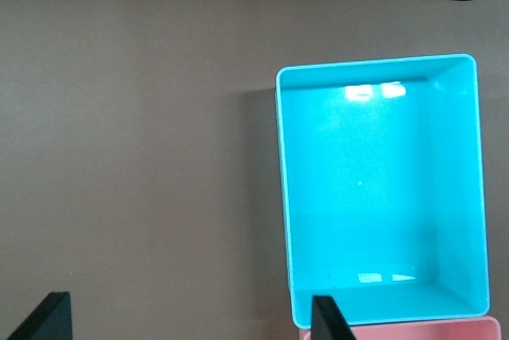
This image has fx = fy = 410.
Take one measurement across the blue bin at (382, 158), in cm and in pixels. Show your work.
Real span ≈ 25.0 cm
Opposite edges: (284, 197), (481, 184)
Span in pixels = √((481 - 284)² + (197 - 184)²) = 197 px
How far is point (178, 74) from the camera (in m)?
0.594
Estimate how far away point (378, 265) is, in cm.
59.1
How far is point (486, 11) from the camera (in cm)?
58.1
